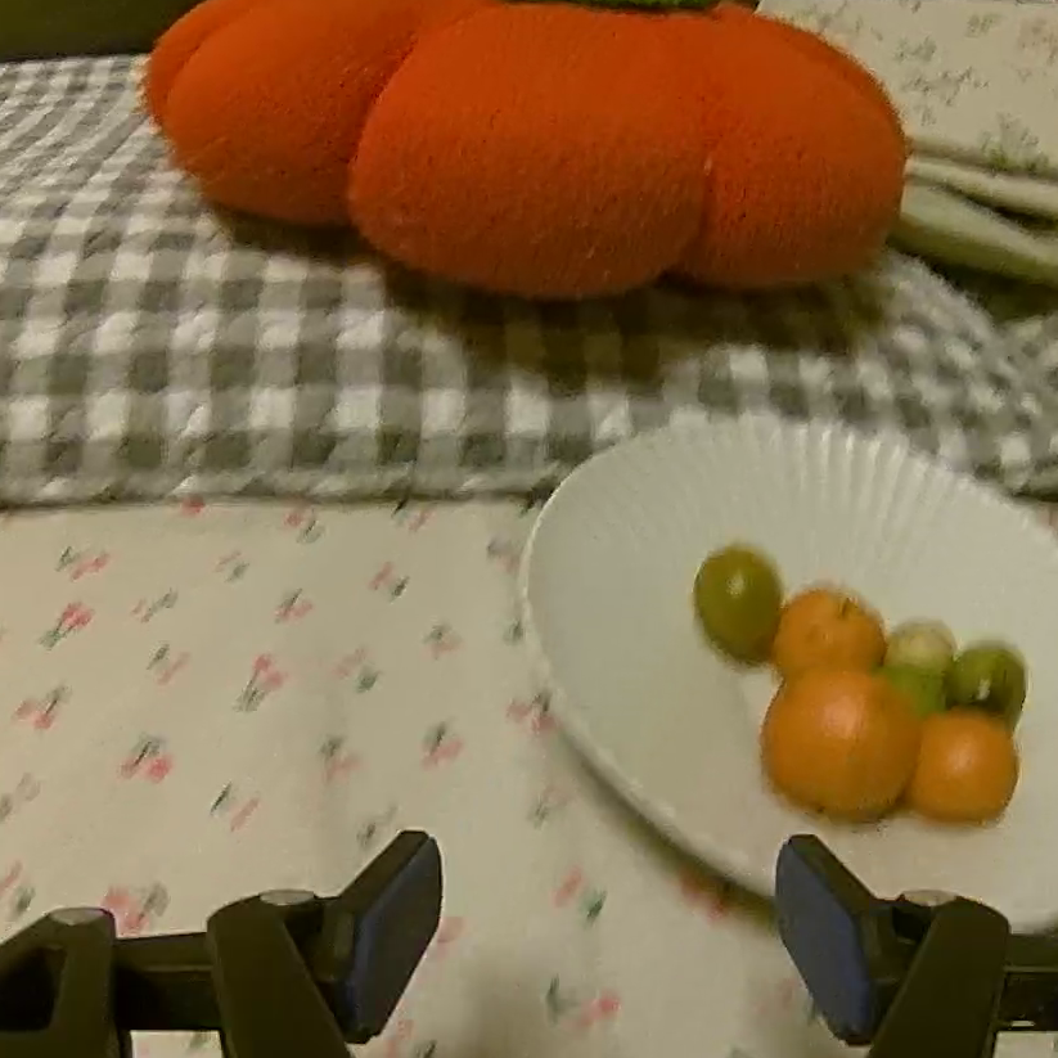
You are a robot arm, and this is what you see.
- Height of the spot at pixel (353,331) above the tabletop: 4.5 centimetres
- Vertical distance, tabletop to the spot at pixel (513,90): 13.6 centimetres
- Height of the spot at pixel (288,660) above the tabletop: 0.0 centimetres
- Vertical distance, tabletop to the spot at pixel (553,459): 1.6 centimetres
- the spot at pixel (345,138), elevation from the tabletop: 11.5 centimetres
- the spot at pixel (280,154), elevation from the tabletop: 10.6 centimetres
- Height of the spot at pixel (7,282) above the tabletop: 6.2 centimetres
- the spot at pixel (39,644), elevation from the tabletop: 0.0 centimetres
